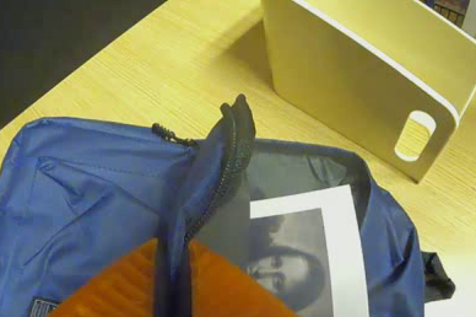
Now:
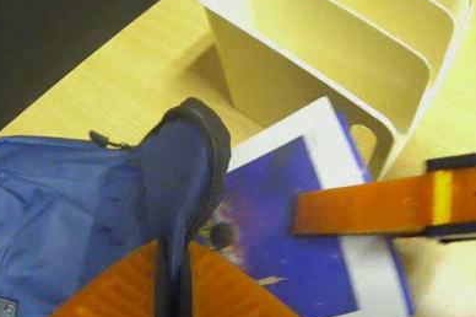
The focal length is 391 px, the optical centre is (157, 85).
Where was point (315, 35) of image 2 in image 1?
[366, 17]
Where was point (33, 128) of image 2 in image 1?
[69, 109]
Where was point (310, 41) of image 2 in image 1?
[360, 24]
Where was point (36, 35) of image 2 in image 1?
[67, 10]
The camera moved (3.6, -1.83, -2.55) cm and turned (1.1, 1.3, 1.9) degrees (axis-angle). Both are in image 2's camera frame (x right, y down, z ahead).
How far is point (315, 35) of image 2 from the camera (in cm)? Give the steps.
In image 1: (366, 17)
Lens distortion: too large to triangulate
Depth by eye ≈ 39.2 cm
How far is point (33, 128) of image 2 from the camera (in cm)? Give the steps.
In image 1: (69, 109)
Lens distortion: too large to triangulate
Depth by eye ≈ 56.7 cm
